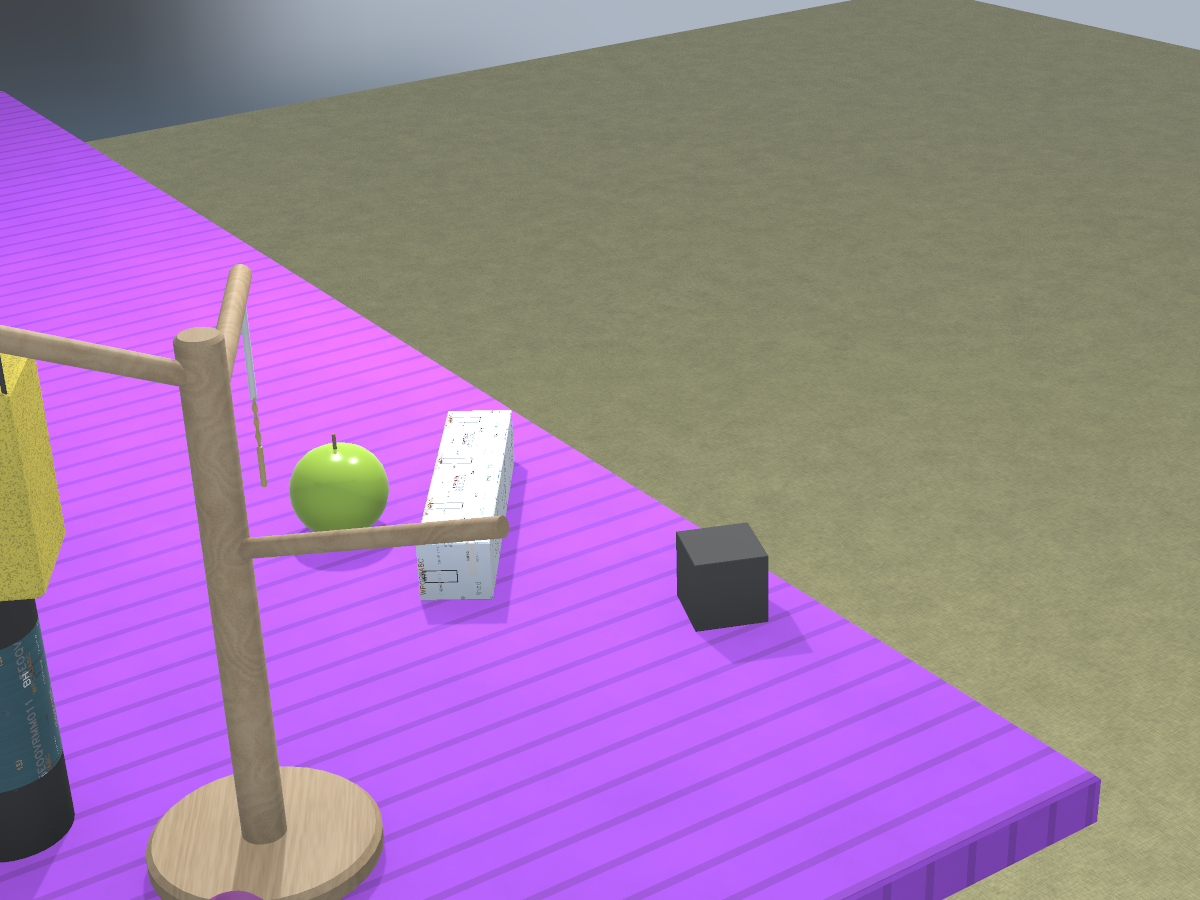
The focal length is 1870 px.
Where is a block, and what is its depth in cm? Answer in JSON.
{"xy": [722, 576], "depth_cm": 107.1}
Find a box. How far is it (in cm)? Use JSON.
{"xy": [465, 494], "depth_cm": 116.7}
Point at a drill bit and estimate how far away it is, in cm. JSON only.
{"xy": [259, 448], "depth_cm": 99.2}
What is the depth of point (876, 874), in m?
0.878
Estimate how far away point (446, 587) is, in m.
1.122
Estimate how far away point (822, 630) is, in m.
1.080
